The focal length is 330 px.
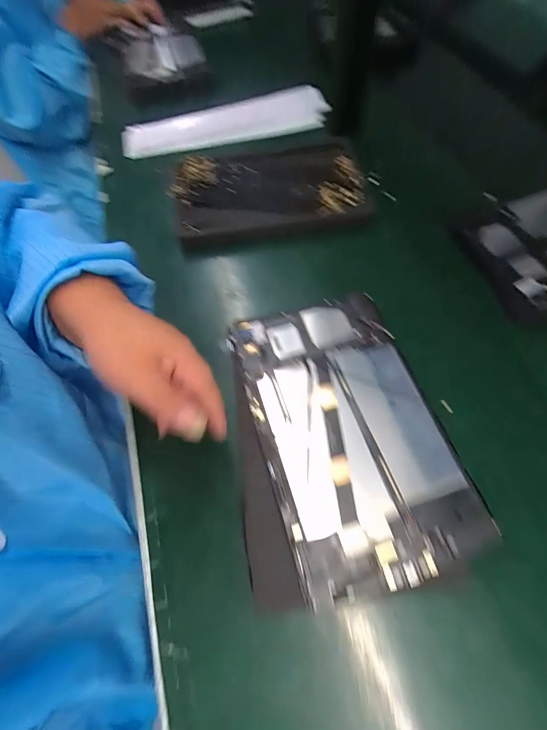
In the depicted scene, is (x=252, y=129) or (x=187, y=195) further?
(x=252, y=129)

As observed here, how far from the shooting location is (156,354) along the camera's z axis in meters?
0.214

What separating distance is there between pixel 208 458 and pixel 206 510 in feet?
0.149

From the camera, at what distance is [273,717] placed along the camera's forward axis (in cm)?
22.2

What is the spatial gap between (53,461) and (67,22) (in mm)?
795

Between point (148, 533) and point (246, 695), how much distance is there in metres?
0.132

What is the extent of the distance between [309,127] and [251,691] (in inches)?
26.03

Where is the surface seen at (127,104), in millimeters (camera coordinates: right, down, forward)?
(-269, -481, 603)

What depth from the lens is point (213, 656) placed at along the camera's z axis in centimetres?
24.1

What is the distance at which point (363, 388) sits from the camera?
0.295m

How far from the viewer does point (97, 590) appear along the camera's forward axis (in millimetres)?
241

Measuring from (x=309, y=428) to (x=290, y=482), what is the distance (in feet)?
0.158

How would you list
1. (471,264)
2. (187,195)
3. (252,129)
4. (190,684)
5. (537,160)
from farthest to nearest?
(537,160), (252,129), (187,195), (471,264), (190,684)

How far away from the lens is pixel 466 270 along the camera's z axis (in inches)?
15.66

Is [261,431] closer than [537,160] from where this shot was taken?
Yes

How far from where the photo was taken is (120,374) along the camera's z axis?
208mm

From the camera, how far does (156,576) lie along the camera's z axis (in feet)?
0.862

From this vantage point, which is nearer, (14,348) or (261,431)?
(14,348)

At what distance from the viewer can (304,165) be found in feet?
1.539

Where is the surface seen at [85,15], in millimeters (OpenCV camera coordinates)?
(-321, -598, 559)

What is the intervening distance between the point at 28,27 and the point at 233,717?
0.950 meters

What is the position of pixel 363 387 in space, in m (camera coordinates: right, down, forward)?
(0.081, 0.021, 0.295)

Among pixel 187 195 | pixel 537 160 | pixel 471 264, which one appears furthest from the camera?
pixel 537 160
